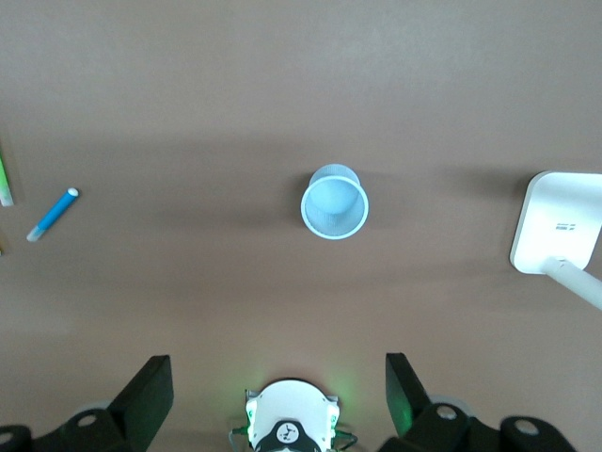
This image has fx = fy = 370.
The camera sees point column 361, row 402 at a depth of 73.1 cm.
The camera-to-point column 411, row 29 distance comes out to 49.0 cm.
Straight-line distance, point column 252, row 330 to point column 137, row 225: 27.7 cm.
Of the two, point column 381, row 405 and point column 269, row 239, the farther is point column 381, row 405.
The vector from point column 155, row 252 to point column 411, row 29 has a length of 53.0 cm.
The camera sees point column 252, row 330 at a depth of 68.0 cm.
